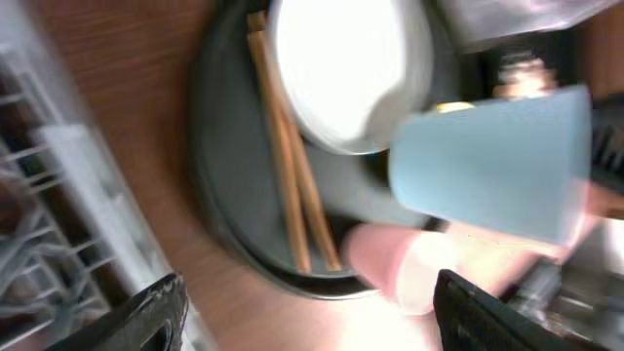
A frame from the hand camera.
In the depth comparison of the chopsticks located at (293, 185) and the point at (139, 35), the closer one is the point at (139, 35).
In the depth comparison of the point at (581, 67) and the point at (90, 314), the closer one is the point at (90, 314).
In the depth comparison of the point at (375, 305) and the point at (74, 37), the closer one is the point at (74, 37).
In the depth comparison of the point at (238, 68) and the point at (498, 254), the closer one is the point at (238, 68).
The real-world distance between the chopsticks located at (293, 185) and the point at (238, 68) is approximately 0.112 meters.
